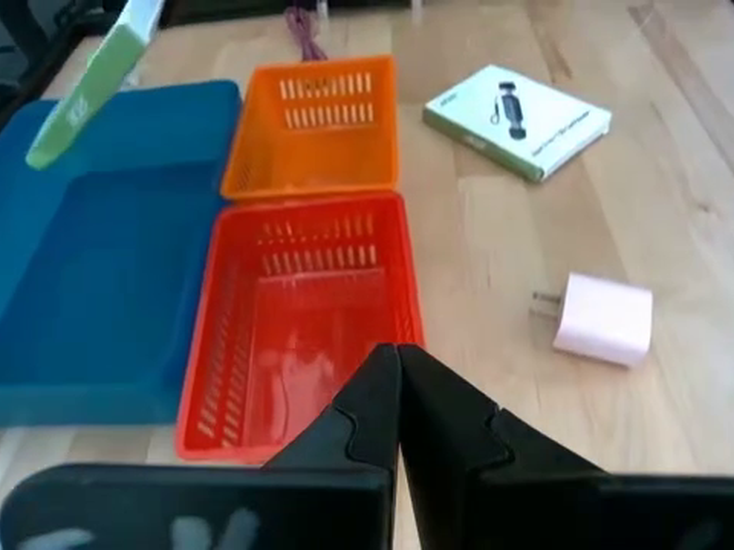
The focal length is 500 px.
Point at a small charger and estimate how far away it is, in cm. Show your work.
Pixel: (604, 306)
Edges: (584, 354), (601, 279)
Span in pixels = √((601 − 584)² + (354 − 279)²) = 77 px
Physical span ≈ 4.3 cm
Depth = focal length × physical span / span in pixels = 500 × 4.3 / 77 = 27.9 cm
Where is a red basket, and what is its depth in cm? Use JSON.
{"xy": [309, 287], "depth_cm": 32.3}
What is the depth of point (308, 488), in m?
0.035
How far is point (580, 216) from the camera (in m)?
0.333
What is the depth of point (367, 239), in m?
0.313
